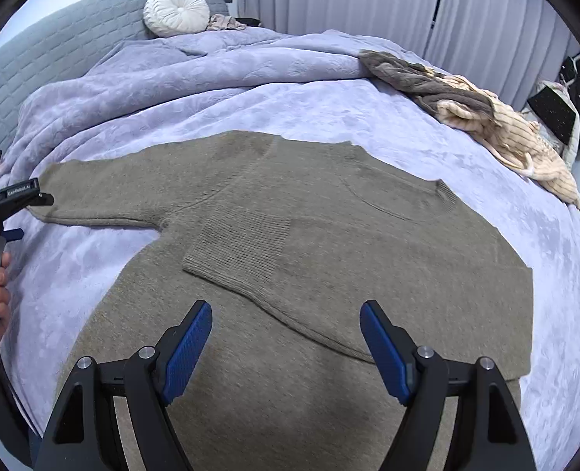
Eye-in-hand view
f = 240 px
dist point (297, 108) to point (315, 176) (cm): 18
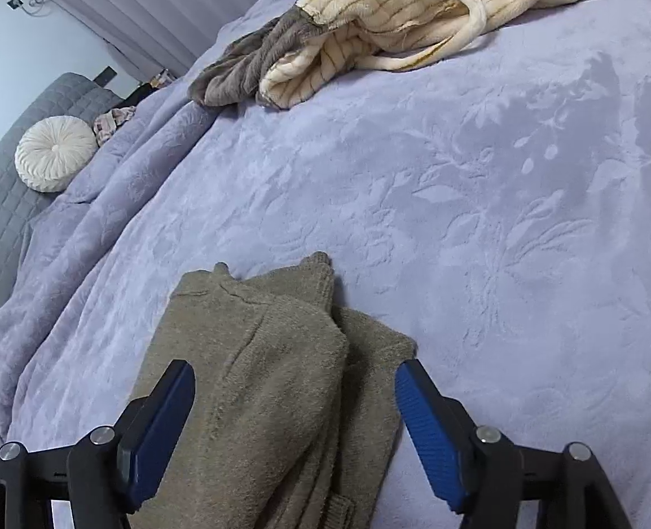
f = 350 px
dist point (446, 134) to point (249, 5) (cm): 163
